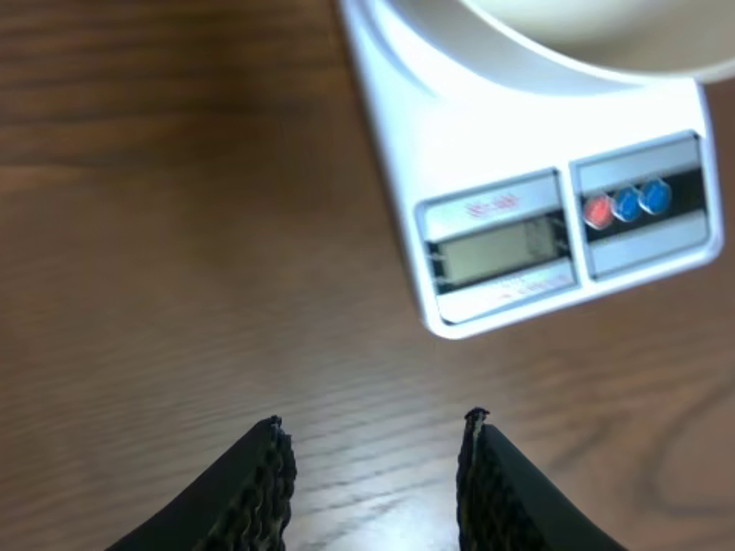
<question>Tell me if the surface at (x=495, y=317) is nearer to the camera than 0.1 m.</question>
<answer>no</answer>
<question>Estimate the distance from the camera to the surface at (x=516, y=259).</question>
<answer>0.219 m</answer>
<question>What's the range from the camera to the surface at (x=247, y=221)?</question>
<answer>0.220 m</answer>
